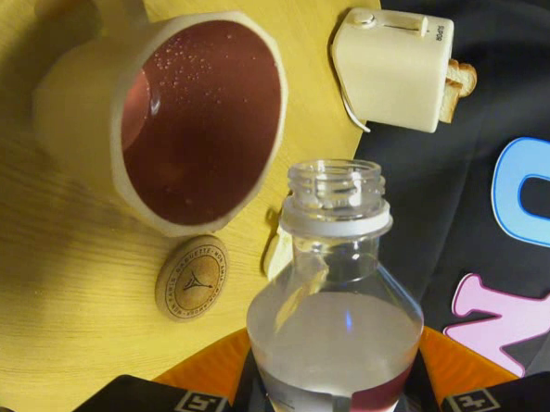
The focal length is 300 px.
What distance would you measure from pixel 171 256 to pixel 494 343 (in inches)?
26.71

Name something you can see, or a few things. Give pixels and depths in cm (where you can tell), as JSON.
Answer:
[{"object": "wooden table", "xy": [16, 258]}, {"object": "cream cup", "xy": [174, 120]}, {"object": "round cork coaster", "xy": [192, 279], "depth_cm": 24.7}, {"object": "cream toaster", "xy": [395, 68], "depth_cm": 31.4}]

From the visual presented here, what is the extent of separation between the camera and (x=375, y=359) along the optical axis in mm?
81

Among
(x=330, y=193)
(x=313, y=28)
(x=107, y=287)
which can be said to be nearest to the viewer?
(x=330, y=193)

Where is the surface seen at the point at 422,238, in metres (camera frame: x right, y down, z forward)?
(0.305, 0.081, 0.580)

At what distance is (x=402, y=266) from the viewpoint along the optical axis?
1.927 ft

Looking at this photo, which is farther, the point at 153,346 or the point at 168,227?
the point at 153,346

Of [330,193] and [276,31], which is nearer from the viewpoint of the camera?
[330,193]

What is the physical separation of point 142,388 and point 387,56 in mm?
398

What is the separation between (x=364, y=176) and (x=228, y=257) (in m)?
0.230

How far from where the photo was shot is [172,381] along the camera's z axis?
0.088 meters

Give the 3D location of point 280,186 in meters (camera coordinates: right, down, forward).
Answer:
(0.006, -0.026, 0.351)

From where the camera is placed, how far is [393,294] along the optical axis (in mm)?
93

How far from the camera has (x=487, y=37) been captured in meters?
0.560

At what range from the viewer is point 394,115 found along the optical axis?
1.371 ft

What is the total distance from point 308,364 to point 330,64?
1.375 ft

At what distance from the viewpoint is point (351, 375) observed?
0.263ft

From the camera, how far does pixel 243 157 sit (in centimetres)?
12.1
